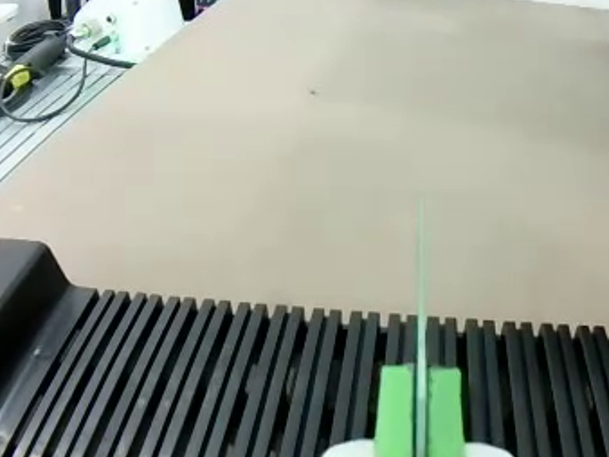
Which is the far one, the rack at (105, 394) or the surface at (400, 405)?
The rack at (105, 394)
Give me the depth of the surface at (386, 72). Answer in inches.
21.6 inches
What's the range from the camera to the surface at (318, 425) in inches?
8.6 inches
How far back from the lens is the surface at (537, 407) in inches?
8.5 inches
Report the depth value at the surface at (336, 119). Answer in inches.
18.5 inches
